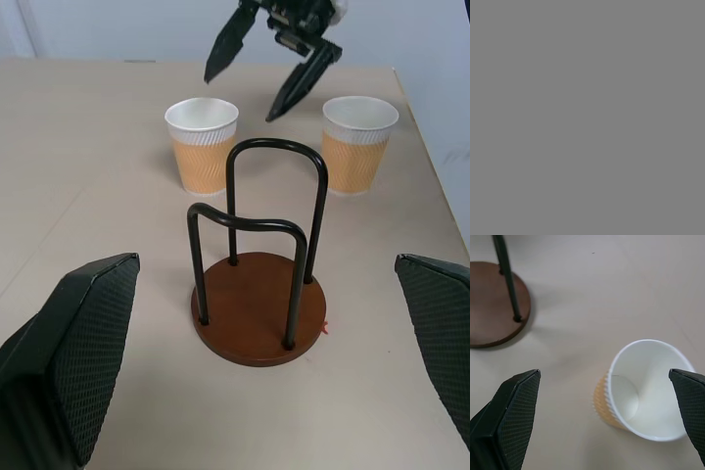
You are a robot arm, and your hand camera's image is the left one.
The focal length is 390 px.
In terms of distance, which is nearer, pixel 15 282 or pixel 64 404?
pixel 64 404

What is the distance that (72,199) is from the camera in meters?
0.418

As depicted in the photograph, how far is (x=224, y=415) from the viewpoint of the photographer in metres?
0.244

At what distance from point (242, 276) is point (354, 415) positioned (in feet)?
0.421

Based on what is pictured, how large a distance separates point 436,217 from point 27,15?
0.974m

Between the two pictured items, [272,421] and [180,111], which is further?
[180,111]

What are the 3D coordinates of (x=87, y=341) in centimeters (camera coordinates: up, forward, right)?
(-1.9, 7.0, -2.7)

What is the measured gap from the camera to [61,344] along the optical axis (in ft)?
0.202

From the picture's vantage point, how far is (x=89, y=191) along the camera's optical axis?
0.428 m

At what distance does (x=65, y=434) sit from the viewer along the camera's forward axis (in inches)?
2.50

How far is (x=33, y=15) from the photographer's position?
2.866ft

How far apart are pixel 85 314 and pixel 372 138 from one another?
0.360 metres

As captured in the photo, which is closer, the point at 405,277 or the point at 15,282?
the point at 405,277

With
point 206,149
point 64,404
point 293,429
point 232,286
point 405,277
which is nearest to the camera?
point 64,404

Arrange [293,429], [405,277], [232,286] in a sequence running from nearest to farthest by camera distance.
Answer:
[405,277], [293,429], [232,286]

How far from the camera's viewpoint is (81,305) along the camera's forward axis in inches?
2.67

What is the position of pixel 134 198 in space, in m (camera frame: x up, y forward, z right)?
(0.040, 0.415, -0.108)

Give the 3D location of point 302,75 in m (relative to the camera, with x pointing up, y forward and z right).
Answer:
(0.132, 0.318, 0.055)

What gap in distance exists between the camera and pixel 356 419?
24.1cm

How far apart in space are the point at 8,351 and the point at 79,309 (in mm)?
13

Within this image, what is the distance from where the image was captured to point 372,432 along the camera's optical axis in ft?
0.772

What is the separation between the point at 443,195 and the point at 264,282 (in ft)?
0.775

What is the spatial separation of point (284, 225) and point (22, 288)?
25.2 centimetres
